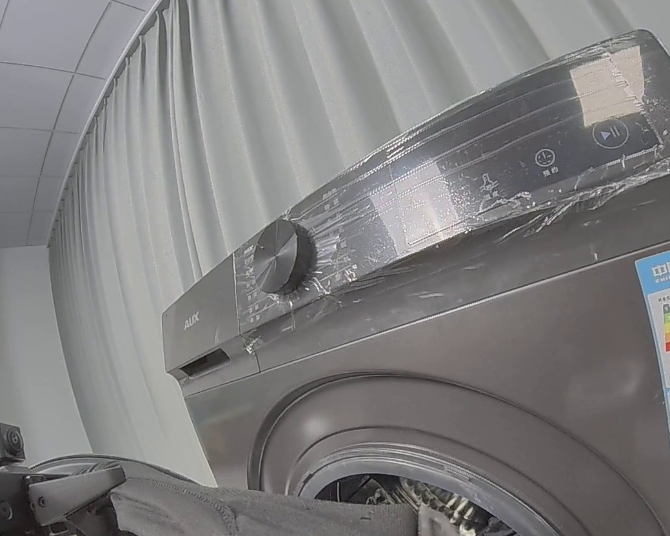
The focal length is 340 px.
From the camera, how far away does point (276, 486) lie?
336mm

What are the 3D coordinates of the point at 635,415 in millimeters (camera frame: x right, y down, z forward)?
(163, 76, 124)

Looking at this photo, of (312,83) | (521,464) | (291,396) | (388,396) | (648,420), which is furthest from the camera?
(312,83)

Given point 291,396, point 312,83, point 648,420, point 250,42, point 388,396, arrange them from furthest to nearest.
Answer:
point 250,42 > point 312,83 > point 291,396 > point 388,396 > point 648,420

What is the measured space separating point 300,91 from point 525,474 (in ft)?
3.782

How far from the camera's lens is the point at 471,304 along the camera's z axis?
18.7 centimetres

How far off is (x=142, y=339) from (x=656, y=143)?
2036 mm

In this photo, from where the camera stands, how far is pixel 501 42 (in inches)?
25.11

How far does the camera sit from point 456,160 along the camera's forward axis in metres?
0.194

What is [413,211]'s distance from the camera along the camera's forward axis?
0.208 m

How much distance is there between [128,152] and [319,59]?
55.26 inches

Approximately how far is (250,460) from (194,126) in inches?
55.91

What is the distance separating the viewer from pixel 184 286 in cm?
138.3

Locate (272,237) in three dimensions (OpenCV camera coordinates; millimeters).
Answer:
(-51, -25, 282)

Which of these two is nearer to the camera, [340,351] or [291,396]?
[340,351]

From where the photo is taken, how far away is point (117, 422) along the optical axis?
2240 millimetres

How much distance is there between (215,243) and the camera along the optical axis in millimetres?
1269

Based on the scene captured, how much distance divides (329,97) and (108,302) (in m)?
1.986

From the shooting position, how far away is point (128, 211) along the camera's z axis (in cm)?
178.9

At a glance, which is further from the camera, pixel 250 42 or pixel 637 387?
pixel 250 42

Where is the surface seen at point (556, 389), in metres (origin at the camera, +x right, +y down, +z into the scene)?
(0.126, 0.067, 0.155)

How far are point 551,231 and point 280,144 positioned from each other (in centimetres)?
104.9

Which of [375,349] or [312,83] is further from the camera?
[312,83]
